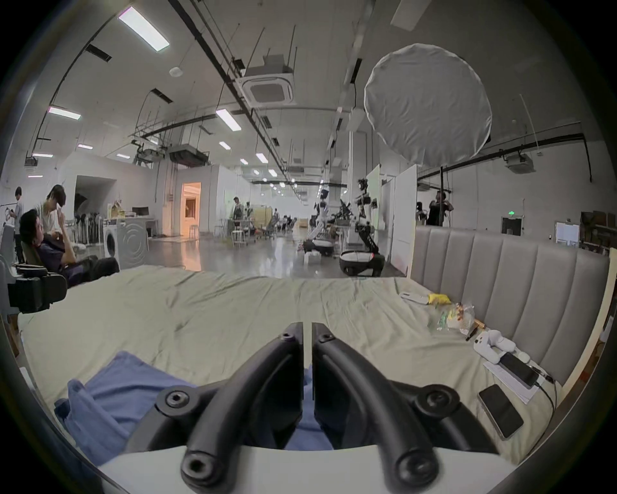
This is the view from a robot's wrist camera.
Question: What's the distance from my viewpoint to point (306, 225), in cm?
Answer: It's 683.2 cm away.

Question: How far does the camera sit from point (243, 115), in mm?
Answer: I'd estimate 4284 mm.

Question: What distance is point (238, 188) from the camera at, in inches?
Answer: Maybe 279.9 in.

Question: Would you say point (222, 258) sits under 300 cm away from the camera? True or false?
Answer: false

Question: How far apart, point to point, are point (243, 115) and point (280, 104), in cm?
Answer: ~207.7 cm

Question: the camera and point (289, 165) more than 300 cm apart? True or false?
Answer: true

